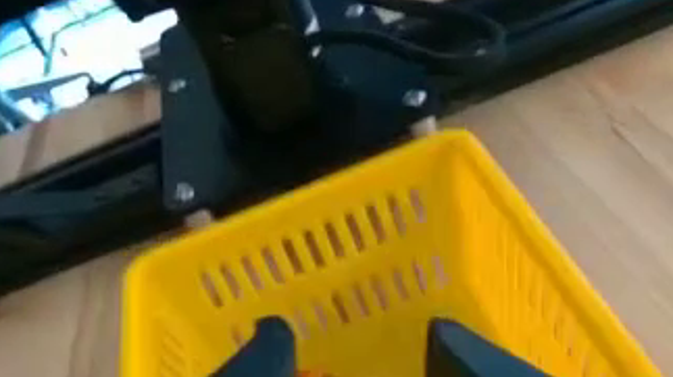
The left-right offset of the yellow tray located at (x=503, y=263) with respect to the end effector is 0.044 m to the right.
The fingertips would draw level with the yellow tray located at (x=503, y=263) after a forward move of 0.077 m.
